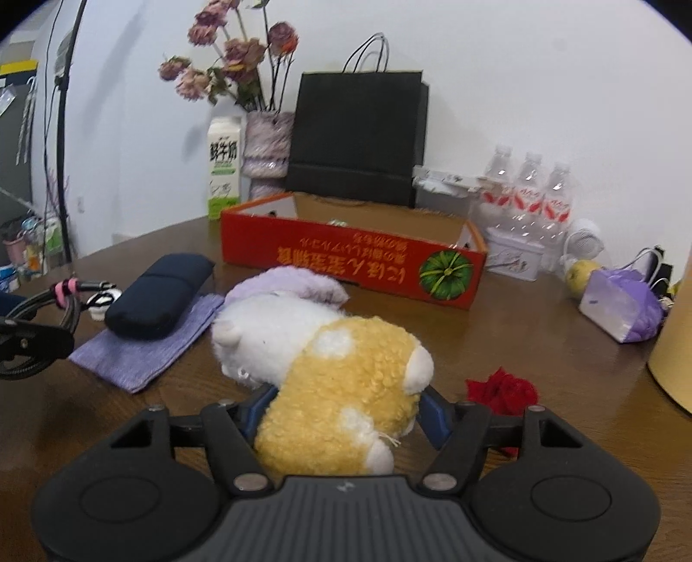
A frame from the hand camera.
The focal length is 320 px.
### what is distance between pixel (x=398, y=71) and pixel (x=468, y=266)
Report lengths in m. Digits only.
0.383

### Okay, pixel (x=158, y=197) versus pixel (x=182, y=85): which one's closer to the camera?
pixel (x=182, y=85)

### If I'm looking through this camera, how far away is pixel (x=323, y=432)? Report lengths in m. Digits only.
0.092

